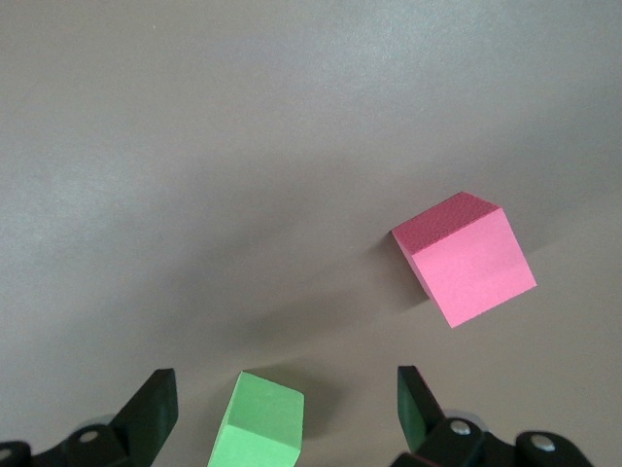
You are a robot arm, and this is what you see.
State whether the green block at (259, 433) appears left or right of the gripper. left
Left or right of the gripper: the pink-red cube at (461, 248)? Pretty sure it's right.
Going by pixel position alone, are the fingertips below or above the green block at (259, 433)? The fingertips appear above the green block at (259, 433) in the shot.
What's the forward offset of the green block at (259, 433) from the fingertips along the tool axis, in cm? I'd say 9.4 cm.
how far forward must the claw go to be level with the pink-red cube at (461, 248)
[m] About 0.067 m.
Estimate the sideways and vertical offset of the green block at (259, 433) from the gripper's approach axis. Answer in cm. The gripper should go 2.7 cm left and 9.4 cm down.
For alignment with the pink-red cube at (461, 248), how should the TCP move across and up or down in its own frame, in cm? Move 10.1 cm right and 4.4 cm up.
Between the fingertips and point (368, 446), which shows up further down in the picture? In the picture, point (368, 446) appears further down.
